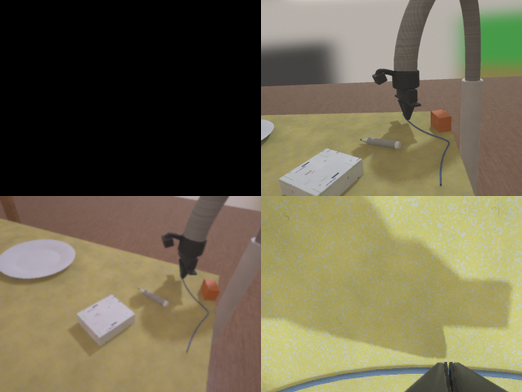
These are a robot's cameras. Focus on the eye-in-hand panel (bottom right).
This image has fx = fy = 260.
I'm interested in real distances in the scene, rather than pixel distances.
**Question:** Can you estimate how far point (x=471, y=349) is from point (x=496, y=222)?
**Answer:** Around 0.065 m.

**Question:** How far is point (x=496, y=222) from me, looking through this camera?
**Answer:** Around 0.116 m.

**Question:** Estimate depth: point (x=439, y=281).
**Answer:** 0.127 m, roughly.

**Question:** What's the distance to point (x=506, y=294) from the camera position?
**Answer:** It's roughly 0.122 m from the lens.

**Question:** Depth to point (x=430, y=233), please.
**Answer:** It's about 0.123 m away.

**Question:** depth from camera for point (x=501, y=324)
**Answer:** Point (x=501, y=324) sits about 0.126 m away.

